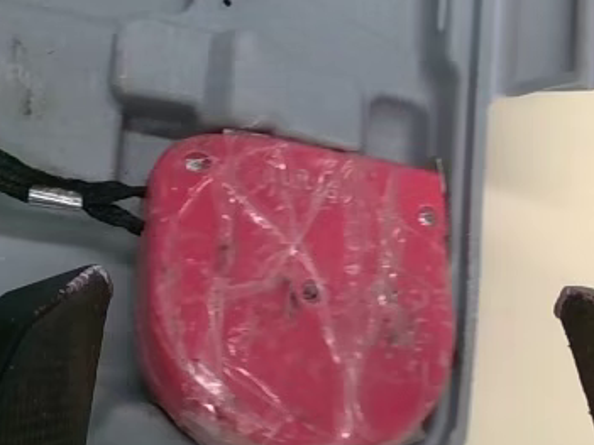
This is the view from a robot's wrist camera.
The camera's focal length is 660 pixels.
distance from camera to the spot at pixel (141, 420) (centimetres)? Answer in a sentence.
Along the camera's viewing axis, the spot at pixel (141, 420) is 11.8 cm out.
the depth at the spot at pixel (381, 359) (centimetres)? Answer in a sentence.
The spot at pixel (381, 359) lies at roughly 12.0 cm from the camera.
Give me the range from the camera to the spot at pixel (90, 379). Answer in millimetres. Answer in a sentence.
The z-distance from the camera to the spot at pixel (90, 379) is 91 mm.
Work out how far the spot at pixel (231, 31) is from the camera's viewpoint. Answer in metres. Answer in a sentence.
The range from the camera to the spot at pixel (231, 31) is 0.127 m.
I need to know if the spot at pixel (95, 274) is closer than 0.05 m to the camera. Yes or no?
No.
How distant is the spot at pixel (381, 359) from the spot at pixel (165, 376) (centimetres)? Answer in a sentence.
A string stretched from the spot at pixel (165, 376) to the spot at pixel (381, 359) would measure 3.9 cm.
